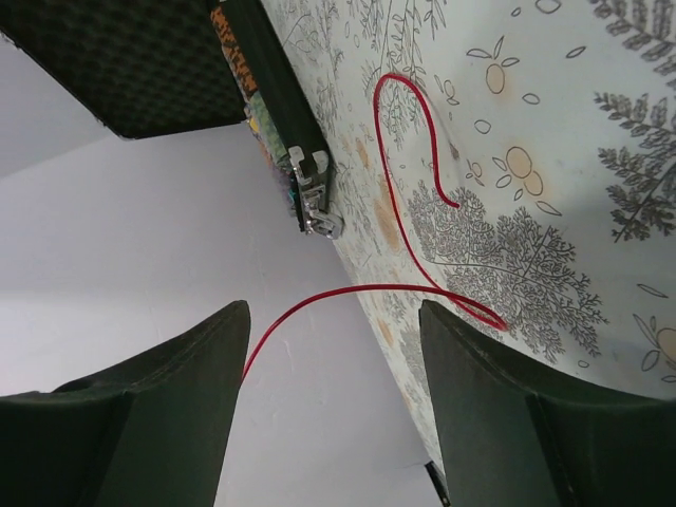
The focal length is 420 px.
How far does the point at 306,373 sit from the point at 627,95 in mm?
673

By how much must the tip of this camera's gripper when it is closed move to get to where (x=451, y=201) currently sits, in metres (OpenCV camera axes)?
(0.049, -0.043, 0.025)

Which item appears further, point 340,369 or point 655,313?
point 340,369

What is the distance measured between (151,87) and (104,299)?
1.174 ft

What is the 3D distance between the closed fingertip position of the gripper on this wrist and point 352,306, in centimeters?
57.1

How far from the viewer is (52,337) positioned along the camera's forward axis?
678mm

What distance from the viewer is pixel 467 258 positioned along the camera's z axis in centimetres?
18.4

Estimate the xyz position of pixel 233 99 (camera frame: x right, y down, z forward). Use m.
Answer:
(-0.157, -0.238, 0.621)

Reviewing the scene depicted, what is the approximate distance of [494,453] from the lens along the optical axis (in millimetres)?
80

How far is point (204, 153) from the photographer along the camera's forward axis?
0.72 metres

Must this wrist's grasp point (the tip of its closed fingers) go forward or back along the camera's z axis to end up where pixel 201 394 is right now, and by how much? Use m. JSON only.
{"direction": "back", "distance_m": 0.051}

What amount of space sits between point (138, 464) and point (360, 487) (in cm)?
71.7

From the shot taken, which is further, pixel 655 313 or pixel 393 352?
pixel 393 352

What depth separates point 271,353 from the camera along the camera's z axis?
2.302 ft

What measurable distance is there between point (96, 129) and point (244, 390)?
1.632 feet

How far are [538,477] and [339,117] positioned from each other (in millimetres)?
267

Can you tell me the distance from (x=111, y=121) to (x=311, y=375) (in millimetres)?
500

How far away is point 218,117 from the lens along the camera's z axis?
0.66 meters

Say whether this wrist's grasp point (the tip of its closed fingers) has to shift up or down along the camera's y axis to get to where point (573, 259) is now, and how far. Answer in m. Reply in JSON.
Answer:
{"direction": "up", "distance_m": 0.019}

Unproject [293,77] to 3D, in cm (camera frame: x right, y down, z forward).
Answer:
(-4.1, -16.5, 37.7)

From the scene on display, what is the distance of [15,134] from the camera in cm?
61.3

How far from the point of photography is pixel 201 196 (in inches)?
28.19

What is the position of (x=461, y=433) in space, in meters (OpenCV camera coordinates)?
(0.030, 0.043, 0.102)

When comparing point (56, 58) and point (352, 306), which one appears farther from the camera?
point (352, 306)

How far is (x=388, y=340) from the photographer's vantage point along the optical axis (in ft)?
1.78

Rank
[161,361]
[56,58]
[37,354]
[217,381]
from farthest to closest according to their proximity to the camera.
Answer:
1. [37,354]
2. [56,58]
3. [217,381]
4. [161,361]

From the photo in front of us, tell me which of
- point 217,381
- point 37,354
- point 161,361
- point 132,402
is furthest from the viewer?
point 37,354
